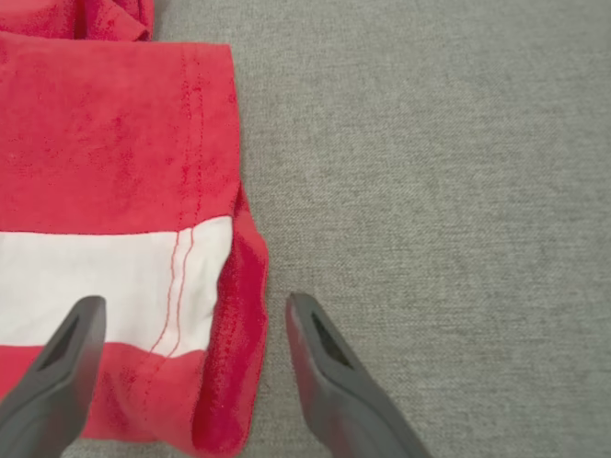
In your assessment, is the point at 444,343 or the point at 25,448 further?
the point at 444,343

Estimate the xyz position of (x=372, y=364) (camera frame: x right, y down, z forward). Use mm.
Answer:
(19, 39, 130)

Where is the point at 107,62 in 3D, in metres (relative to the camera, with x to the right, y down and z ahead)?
(-0.071, -0.060, 0.159)

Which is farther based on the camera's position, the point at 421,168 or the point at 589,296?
the point at 421,168

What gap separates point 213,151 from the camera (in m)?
0.15

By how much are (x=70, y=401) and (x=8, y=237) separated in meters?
0.09

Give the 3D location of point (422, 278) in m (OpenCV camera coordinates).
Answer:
(0.035, 0.015, 0.146)

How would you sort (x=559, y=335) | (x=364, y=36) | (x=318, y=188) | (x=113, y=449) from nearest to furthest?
(x=113, y=449) → (x=559, y=335) → (x=318, y=188) → (x=364, y=36)

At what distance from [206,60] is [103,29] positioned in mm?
50

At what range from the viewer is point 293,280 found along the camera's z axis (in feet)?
0.48

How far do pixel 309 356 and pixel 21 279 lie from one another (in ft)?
0.35

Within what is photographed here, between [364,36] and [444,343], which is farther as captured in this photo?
[364,36]

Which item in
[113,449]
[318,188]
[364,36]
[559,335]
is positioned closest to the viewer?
[113,449]

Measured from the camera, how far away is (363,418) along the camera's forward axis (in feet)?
0.25

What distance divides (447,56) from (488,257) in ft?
0.32

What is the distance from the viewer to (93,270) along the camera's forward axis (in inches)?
5.40

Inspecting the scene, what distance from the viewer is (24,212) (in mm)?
143

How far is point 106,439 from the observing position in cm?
11.4

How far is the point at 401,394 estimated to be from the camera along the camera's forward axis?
0.13m

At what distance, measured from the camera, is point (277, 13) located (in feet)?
0.76

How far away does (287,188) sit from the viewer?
16.6cm

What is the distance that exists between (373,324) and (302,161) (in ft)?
0.22

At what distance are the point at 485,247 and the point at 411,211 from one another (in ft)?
0.08
